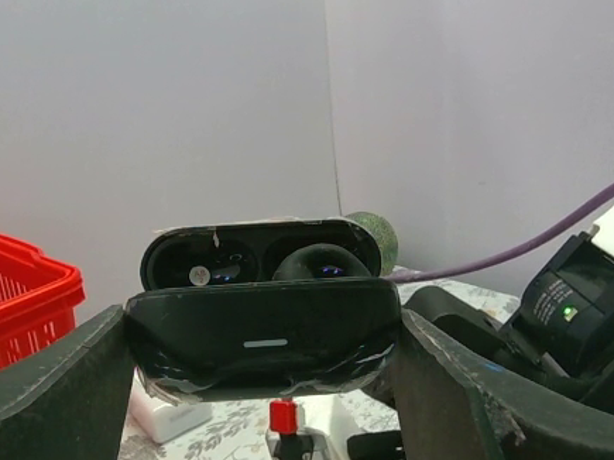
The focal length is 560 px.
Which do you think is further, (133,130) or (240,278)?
(133,130)

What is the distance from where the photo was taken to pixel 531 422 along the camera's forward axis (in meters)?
0.08

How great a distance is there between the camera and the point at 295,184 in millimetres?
1016

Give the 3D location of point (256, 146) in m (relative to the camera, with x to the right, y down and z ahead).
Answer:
(-0.087, -0.141, 0.937)

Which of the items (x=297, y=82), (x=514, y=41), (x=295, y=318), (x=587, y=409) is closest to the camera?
(x=587, y=409)

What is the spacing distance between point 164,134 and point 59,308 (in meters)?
0.44

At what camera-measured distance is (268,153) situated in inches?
37.80

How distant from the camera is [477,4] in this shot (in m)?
0.80

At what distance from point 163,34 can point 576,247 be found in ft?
2.14

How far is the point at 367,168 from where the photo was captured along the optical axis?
1028mm

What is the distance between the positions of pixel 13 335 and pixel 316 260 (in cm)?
34.7

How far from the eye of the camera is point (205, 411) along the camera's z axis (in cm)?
61.9

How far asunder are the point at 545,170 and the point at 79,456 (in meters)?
0.80

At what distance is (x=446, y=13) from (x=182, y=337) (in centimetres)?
81.8

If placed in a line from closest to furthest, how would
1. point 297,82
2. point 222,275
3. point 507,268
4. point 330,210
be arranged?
point 222,275 → point 507,268 → point 297,82 → point 330,210

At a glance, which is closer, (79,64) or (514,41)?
(79,64)

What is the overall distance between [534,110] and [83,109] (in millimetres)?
611

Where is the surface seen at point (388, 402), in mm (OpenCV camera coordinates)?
(45, 95, 305)

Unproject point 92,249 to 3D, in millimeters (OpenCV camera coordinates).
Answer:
(-305, 27, 767)

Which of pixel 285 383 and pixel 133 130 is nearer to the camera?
pixel 285 383

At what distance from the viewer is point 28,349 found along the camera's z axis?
0.42 meters

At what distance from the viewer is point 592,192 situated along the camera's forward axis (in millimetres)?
763

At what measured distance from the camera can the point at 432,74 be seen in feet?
2.88
